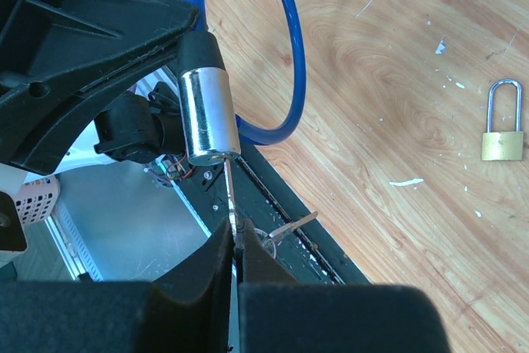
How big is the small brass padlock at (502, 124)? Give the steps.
Actual size ≈ 7.3 cm
Edge pixels: (502, 79), (502, 159)
Size in pixels = 159 − 79 = 80 px
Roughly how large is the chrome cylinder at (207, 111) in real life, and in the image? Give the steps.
Actual size ≈ 4.3 cm
Edge pixels: (201, 68), (215, 163)
Size in pixels = √((215 − 201)² + (163 − 68)²) = 96 px
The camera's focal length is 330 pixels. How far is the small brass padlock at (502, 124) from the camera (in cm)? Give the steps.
Depth = focal length × actual size / size in pixels = 330 × 7.3 / 80 = 30.1 cm
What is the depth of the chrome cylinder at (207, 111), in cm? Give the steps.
Depth = focal length × actual size / size in pixels = 330 × 4.3 / 96 = 14.8 cm
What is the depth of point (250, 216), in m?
0.48
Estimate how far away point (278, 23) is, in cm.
42.6
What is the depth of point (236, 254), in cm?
10.6
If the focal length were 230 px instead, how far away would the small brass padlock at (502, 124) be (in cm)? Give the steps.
Depth = focal length × actual size / size in pixels = 230 × 7.3 / 80 = 21.0 cm
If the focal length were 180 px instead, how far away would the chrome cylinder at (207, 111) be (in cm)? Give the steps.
Depth = focal length × actual size / size in pixels = 180 × 4.3 / 96 = 8.1 cm
